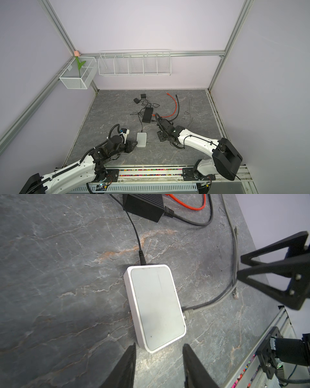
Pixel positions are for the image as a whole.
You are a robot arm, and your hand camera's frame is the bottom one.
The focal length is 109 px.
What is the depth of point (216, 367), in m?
0.21
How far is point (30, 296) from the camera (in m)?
0.10
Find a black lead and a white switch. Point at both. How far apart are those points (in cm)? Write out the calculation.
Black lead: at (140, 246), depth ≈ 18.1 cm
White switch: at (156, 305), depth ≈ 14.6 cm
Difference across the image ≈ 9.1 cm
Depth difference = 18.1 - 14.6 = 3.5 cm
Distance = sqrt(difference across the image^2 + depth difference^2) = sqrt(9.1^2 + 3.5^2) = 9.7 cm
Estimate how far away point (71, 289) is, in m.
0.12
